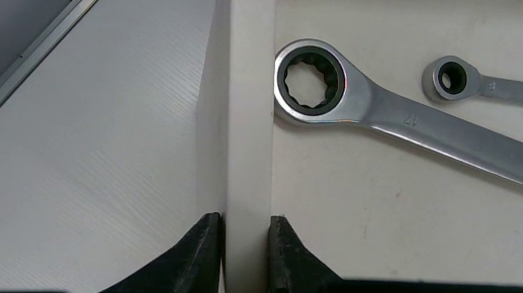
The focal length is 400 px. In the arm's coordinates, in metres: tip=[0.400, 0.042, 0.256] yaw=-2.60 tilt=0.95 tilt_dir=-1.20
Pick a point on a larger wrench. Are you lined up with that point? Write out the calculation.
Larger wrench: at (394, 117)
Spot straight below the gripper: (243, 224)
Error right in the image ≈ 0.056 m
Error up in the image ≈ 0.041 m
Image right, in the arm's axes = (cos(yaw), sin(yaw)) = (cos(-2.60), sin(-2.60)) = (-0.857, -0.516)
Image up, in the arm's axes = (-sin(yaw), cos(yaw)) = (0.516, -0.857)
Move = error right * image right + error up * image up = 0.056 * (-0.857, -0.516) + 0.041 * (0.516, -0.857) = (-0.027, -0.064) m
New position = tip + move = (0.400, 0.042) + (-0.027, -0.064) = (0.373, -0.022) m
Length of the move = sqrt((-0.027)^2 + (-0.064)^2) = 0.069 m
Lined up (within 0.02 m)? 0.069 >= 0.02, so no
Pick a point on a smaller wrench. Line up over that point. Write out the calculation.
Smaller wrench: at (505, 87)
Spot straight below the gripper: (243, 224)
Error right in the image ≈ 0.109 m
Error up in the image ≈ 0.057 m
Image right, in the arm's axes = (cos(yaw), sin(yaw)) = (cos(-2.60), sin(-2.60)) = (-0.857, -0.516)
Image up, in the arm's axes = (-sin(yaw), cos(yaw)) = (0.516, -0.857)
Move = error right * image right + error up * image up = 0.109 * (-0.857, -0.516) + 0.057 * (0.516, -0.857) = (-0.064, -0.105) m
New position = tip + move = (0.400, 0.042) + (-0.064, -0.105) = (0.336, -0.063) m
Length of the move = sqrt((-0.064)^2 + (-0.105)^2) = 0.123 m
Lined up before the move (within 0.02 m)? 0.123 >= 0.02, so no
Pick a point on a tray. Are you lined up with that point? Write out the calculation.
Tray: at (248, 82)
Spot straight below the gripper: (243, 224)
Error right in the image ≈ -0.005 m
Error up in the image ≈ 0.045 m
Image right, in the arm's axes = (cos(yaw), sin(yaw)) = (cos(-2.60), sin(-2.60)) = (-0.857, -0.516)
Image up, in the arm's axes = (-sin(yaw), cos(yaw)) = (0.516, -0.857)
Move = error right * image right + error up * image up = -0.005 * (-0.857, -0.516) + 0.045 * (0.516, -0.857) = (0.028, -0.036) m
New position = tip + move = (0.400, 0.042) + (0.028, -0.036) = (0.428, 0.006) m
Length of the move = sqrt(0.028^2 + (-0.036)^2) = 0.046 m
Lined up (within 0.02 m)? 0.046 >= 0.02, so no
